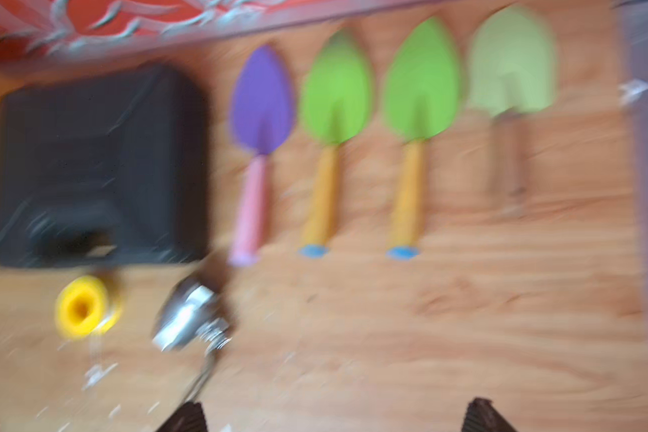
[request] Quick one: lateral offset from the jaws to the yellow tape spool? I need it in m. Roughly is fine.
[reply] Left by 0.28 m
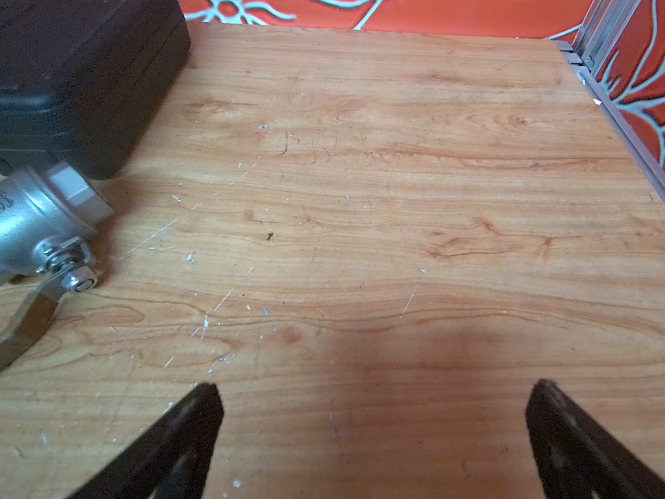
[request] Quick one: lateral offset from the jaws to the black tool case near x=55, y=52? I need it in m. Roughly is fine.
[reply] Left by 0.20 m
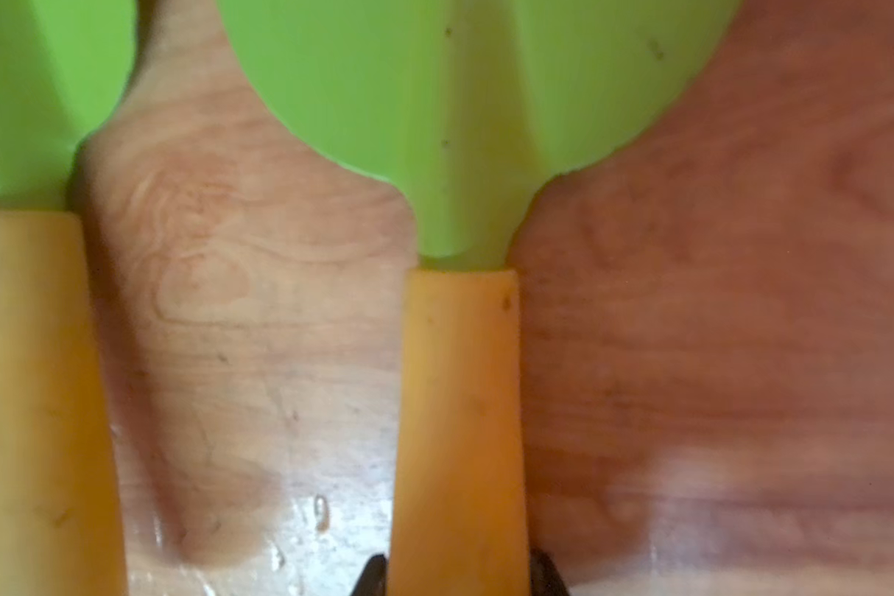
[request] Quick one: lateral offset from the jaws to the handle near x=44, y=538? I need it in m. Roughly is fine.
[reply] Left by 0.08 m
